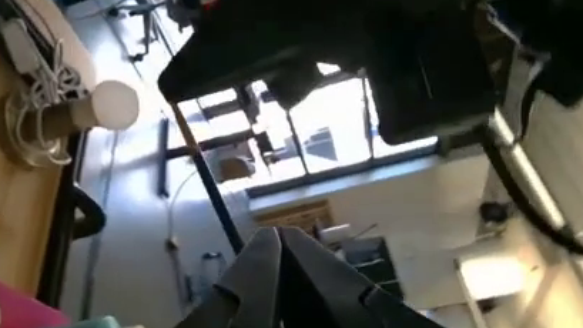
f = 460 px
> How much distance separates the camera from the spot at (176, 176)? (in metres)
Maybe 3.57 m.
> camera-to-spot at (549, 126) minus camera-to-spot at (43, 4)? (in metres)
Close to 3.60 m.
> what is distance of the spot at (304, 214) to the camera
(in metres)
I'd say 5.61 m.
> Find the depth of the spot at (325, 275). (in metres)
I'd say 0.08 m.
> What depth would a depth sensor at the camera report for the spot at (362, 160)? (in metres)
Around 5.49 m.
